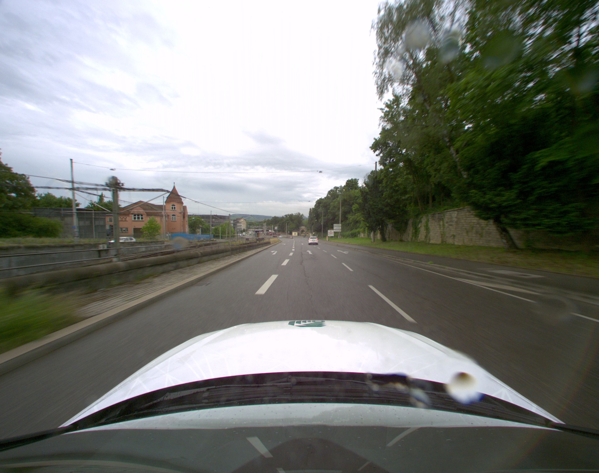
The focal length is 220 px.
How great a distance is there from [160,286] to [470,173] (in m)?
15.5

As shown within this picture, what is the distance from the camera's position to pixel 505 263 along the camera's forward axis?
9.54 metres

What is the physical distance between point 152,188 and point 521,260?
23191mm

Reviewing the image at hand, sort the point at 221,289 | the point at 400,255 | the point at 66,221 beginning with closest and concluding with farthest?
the point at 221,289
the point at 400,255
the point at 66,221

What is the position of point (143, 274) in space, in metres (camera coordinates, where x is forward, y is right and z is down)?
(7.35, -5.25, 1.27)

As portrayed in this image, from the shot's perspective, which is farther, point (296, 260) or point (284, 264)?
point (296, 260)

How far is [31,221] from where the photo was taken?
36.0 metres

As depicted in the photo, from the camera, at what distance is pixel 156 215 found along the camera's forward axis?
67.4 m

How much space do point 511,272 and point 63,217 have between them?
66554 millimetres

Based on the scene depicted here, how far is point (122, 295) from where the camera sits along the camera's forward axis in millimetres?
5250

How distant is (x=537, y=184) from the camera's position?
31.7ft

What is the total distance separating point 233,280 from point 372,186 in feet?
88.5

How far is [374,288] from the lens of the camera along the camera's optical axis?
643 cm

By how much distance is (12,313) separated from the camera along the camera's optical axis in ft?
10.6

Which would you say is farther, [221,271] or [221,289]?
[221,271]

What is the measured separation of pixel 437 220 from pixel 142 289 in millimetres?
23759

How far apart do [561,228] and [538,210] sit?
1.04 meters

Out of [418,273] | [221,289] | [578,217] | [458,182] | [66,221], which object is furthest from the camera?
[66,221]

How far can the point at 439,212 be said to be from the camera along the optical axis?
21.6 meters

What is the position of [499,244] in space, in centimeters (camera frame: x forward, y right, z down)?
(1527, 1332, 61)

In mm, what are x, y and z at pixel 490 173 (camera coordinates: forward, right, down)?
(10704, 8915, -2892)

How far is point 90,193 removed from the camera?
18.5 meters

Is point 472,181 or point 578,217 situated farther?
point 472,181
